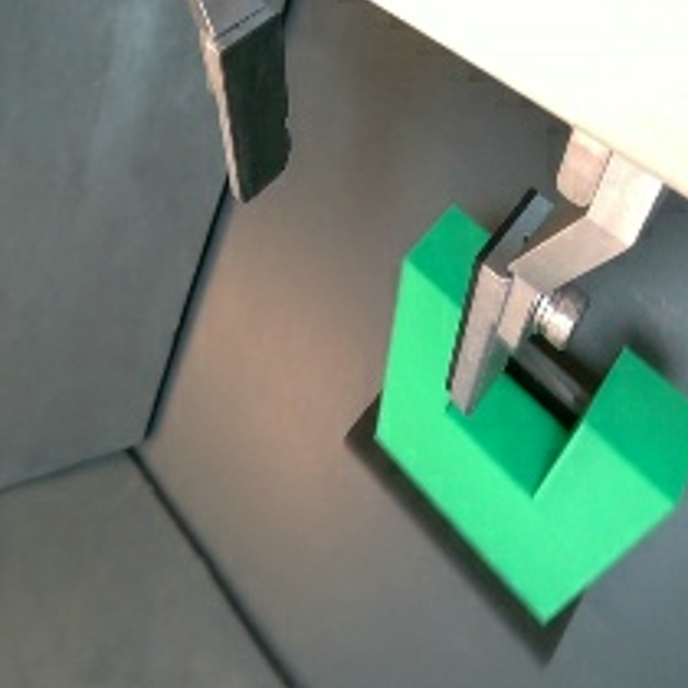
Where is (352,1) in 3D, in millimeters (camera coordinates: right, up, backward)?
(4, 142, -287)

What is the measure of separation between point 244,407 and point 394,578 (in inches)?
5.06

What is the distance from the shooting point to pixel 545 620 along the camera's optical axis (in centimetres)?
22.5

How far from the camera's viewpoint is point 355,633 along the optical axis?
309mm

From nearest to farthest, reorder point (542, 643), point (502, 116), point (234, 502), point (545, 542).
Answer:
point (545, 542) < point (542, 643) < point (502, 116) < point (234, 502)

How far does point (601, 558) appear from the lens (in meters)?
0.178

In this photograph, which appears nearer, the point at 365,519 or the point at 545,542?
the point at 545,542

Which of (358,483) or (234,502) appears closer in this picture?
(358,483)

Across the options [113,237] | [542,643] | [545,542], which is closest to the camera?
[545,542]

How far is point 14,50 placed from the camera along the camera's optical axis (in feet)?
0.938

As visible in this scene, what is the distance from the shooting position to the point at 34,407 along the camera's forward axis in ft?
1.180

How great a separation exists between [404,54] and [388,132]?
0.101 feet

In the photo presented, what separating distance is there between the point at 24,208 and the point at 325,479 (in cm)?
22.8

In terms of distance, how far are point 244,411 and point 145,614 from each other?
129 millimetres

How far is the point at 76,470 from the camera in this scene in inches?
15.29

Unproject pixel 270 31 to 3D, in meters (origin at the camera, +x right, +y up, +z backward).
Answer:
(-0.019, 0.060, -0.133)

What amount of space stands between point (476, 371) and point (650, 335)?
0.134m

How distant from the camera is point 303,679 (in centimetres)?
33.1

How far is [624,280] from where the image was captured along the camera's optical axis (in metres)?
0.231

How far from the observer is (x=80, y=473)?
0.388 metres

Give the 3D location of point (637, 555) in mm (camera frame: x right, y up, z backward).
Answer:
(134, -73, -233)

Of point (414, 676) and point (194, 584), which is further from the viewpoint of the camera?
point (194, 584)

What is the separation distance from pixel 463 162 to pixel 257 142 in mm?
142
